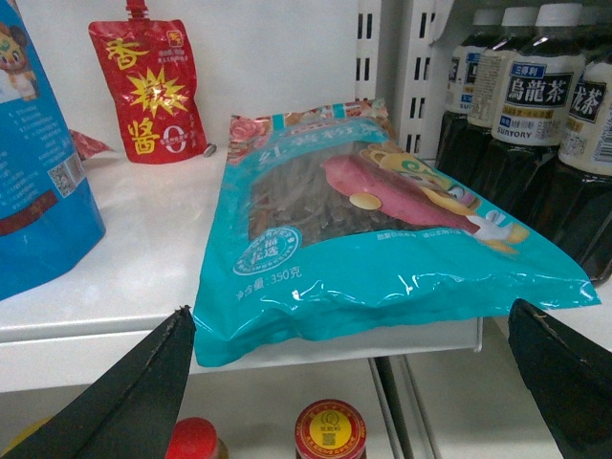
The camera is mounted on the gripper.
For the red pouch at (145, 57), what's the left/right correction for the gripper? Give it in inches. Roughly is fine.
7 to the left
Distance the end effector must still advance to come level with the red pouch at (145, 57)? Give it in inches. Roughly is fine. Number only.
15
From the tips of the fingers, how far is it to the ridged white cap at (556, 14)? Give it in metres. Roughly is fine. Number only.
0.35
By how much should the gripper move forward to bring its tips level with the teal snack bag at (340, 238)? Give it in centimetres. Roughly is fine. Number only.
11
